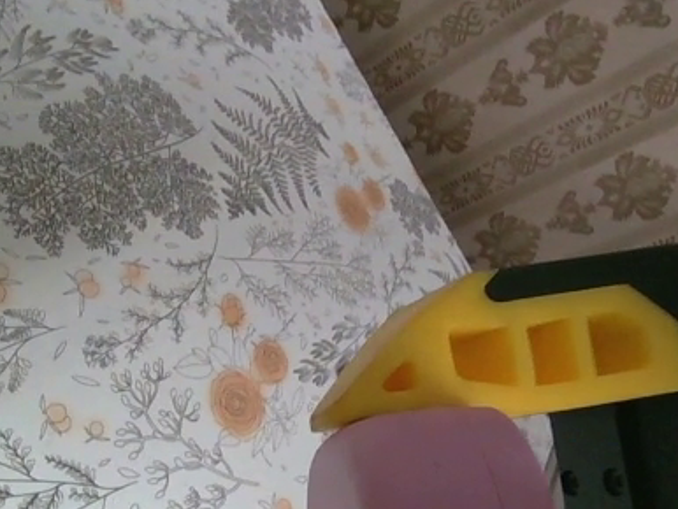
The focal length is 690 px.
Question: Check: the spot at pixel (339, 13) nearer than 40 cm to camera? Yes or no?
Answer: No.

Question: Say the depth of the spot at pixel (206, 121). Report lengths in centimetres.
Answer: 45.7 cm.

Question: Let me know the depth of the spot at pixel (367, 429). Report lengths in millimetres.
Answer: 98 mm.

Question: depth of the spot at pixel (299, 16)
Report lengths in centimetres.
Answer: 60.4 cm.

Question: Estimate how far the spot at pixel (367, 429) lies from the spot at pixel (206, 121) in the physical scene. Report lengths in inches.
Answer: 15.2 in.

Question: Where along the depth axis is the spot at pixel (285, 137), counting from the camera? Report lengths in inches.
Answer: 20.4 in.

